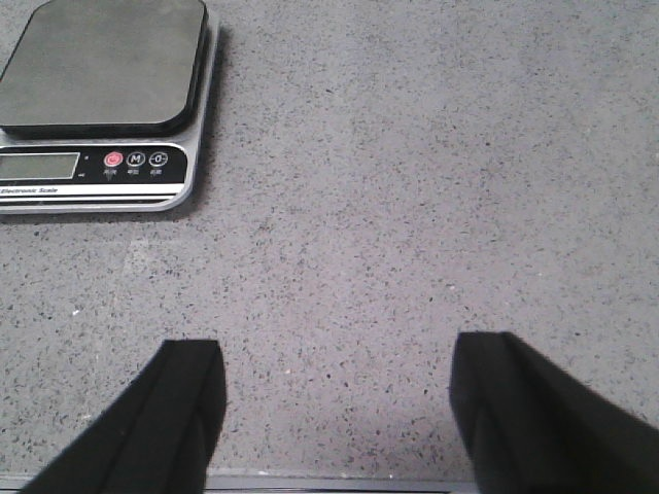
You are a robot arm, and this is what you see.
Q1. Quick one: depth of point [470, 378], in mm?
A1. 97 millimeters

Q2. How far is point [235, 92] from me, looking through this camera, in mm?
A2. 399 millimeters

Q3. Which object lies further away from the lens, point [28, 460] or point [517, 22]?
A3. point [517, 22]

